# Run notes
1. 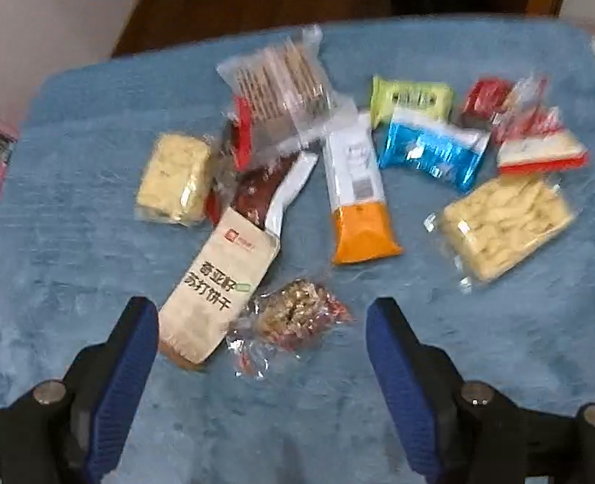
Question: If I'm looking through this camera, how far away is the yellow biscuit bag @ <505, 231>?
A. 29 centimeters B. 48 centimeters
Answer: A

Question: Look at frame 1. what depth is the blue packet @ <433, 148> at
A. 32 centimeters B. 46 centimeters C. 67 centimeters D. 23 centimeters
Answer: A

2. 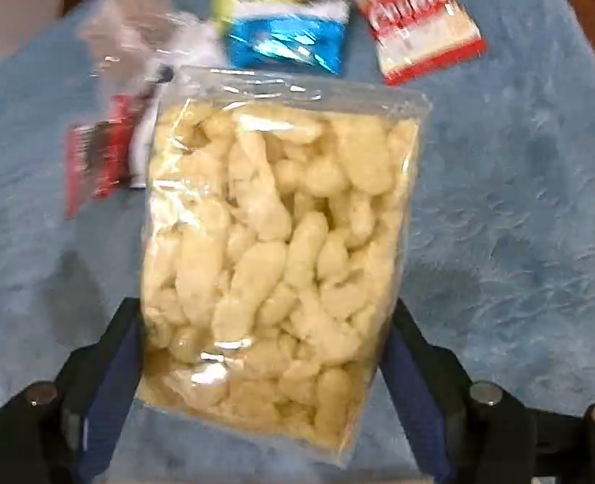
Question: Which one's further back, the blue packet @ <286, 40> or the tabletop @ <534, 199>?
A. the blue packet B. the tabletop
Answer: A

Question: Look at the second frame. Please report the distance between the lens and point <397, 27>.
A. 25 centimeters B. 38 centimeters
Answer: A

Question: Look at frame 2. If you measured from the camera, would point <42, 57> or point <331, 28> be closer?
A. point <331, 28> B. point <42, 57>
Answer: A

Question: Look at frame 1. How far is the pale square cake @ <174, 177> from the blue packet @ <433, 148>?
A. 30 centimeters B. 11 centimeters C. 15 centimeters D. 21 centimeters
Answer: D

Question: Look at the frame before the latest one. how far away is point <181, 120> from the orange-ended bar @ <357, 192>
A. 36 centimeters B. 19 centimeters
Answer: B

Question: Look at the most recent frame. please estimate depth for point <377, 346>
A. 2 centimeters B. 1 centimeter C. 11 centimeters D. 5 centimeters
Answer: C

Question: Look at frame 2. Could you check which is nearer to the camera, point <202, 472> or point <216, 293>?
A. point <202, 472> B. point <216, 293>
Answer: B

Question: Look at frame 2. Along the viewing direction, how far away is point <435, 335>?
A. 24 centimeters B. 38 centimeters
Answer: A

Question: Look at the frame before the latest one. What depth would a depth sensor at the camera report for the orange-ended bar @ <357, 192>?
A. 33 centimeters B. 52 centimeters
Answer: A

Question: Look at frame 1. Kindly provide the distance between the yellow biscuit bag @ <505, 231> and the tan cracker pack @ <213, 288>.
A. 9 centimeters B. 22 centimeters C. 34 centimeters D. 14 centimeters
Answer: B

